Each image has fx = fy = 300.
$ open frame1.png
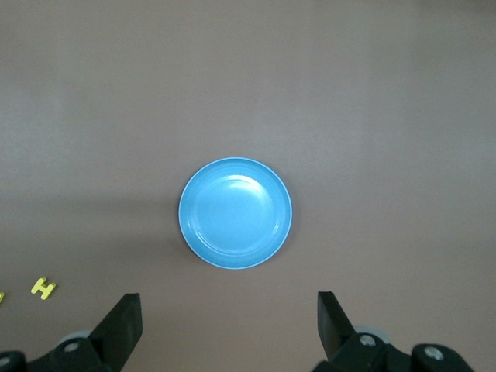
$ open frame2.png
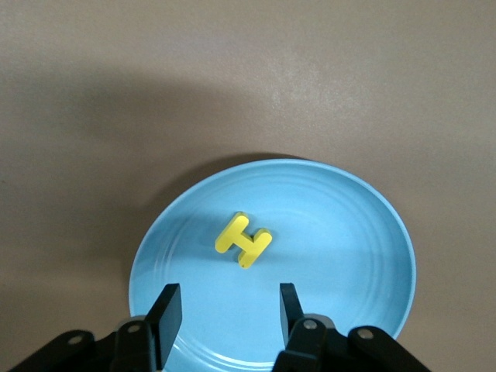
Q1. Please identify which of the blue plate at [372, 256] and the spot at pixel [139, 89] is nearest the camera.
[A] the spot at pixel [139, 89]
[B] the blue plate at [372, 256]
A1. [A]

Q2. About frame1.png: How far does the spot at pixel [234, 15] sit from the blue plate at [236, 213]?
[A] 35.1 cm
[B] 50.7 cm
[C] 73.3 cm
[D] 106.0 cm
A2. [A]

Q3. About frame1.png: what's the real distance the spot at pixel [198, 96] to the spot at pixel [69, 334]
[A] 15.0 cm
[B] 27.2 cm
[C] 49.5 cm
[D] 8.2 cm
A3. [C]

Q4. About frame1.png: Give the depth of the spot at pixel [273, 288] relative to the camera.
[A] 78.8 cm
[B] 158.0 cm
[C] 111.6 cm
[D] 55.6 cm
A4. [D]

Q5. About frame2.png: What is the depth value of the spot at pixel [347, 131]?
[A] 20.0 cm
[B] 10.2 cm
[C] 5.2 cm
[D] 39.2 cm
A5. [A]

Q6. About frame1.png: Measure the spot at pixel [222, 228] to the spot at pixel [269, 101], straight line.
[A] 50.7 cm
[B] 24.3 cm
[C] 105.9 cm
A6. [B]

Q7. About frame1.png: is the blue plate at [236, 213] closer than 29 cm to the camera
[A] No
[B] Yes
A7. [A]

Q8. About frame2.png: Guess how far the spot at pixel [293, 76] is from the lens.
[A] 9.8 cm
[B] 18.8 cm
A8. [B]

